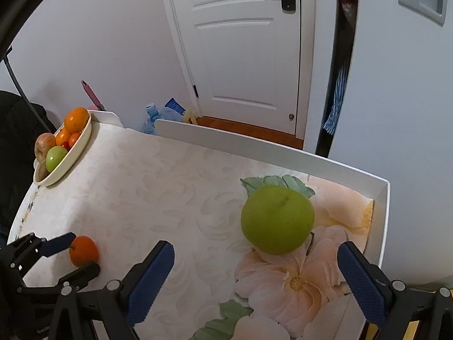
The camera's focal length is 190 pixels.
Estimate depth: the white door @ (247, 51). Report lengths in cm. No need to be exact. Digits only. 86
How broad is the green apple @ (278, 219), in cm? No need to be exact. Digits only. 5
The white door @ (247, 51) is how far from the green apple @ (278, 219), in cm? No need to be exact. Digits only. 106
